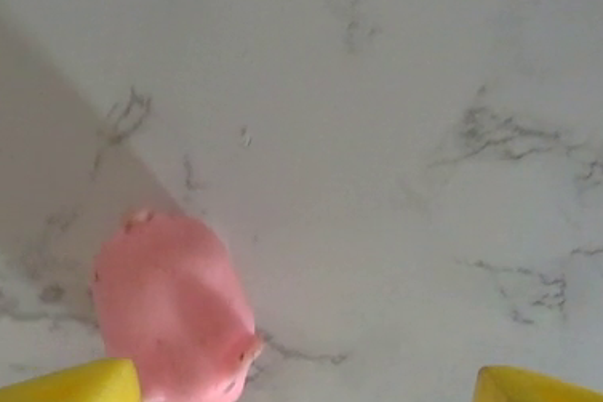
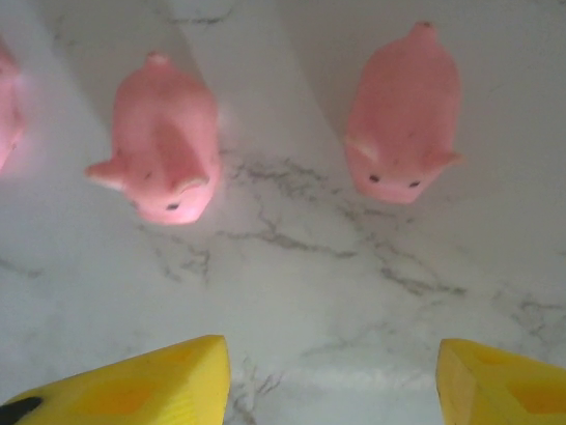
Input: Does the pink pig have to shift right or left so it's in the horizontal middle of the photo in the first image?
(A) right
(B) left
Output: A
